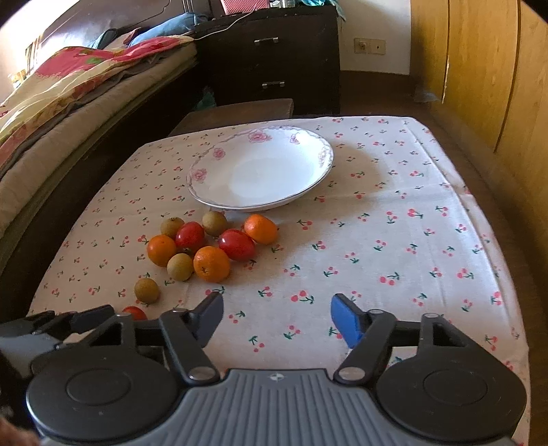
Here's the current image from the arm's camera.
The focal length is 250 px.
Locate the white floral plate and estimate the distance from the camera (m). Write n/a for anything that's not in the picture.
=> column 308, row 144, 0.331 meters
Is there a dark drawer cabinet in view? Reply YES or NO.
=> YES
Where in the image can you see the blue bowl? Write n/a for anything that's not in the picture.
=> n/a
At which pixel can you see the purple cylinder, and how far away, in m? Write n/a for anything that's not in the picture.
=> n/a
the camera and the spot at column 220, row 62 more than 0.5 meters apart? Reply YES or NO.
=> YES
